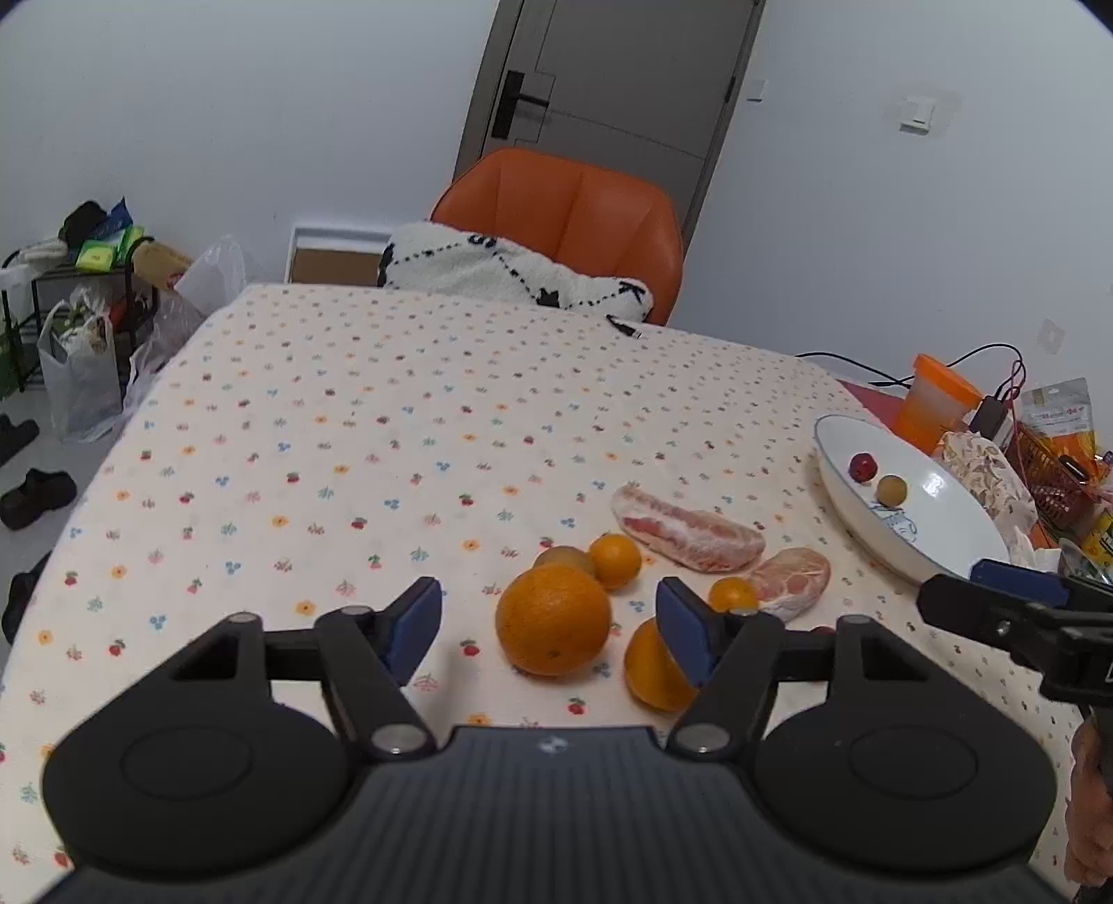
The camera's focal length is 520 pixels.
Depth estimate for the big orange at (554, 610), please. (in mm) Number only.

169

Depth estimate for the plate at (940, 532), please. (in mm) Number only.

350

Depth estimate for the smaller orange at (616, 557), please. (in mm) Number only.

222

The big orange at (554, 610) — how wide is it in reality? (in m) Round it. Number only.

0.04

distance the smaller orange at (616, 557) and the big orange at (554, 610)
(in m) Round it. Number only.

0.06

